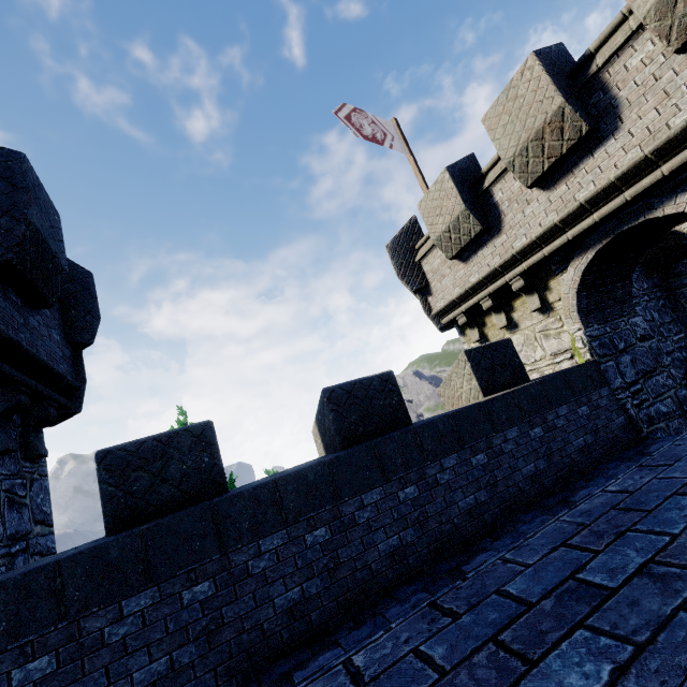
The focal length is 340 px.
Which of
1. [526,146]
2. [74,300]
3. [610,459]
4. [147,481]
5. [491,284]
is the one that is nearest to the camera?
[147,481]

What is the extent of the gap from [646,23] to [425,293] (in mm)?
6720

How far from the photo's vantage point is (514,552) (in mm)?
1837

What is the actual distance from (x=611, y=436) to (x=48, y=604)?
823cm

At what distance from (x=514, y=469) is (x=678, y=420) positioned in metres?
4.62

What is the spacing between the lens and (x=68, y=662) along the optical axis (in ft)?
9.89

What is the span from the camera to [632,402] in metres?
6.78

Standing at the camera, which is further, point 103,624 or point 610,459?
point 610,459

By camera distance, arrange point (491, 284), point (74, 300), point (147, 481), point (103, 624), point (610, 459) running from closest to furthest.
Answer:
point (103, 624) → point (147, 481) → point (610, 459) → point (74, 300) → point (491, 284)

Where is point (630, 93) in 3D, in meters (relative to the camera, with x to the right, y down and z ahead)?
(4.49, -3.91, 5.38)

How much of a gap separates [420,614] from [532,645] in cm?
54

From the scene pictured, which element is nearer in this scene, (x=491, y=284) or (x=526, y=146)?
(x=526, y=146)

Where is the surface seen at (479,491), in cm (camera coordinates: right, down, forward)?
(197, 214, 498)

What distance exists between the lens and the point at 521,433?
221 inches

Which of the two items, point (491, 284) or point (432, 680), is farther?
point (491, 284)

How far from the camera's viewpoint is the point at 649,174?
5469 mm

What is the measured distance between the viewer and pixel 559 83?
5875 millimetres

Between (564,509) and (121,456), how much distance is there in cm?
583

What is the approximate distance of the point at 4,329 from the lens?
167 inches

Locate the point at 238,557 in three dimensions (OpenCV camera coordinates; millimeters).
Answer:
(-1130, 2312, 3709)

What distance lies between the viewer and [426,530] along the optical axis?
14.8 feet

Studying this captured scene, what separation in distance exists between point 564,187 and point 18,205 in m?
8.78

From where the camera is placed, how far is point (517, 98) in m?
6.41
